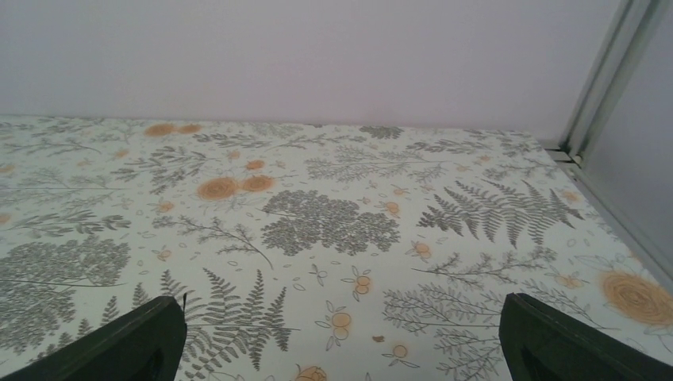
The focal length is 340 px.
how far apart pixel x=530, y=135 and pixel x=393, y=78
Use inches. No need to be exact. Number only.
8

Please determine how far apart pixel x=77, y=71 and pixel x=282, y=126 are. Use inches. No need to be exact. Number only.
11

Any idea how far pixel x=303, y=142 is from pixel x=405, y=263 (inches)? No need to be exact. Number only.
9

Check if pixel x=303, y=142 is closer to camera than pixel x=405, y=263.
Nope.

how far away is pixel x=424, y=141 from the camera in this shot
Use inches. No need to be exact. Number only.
17

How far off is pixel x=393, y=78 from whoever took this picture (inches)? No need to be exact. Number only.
17

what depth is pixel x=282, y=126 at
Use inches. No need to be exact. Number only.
18

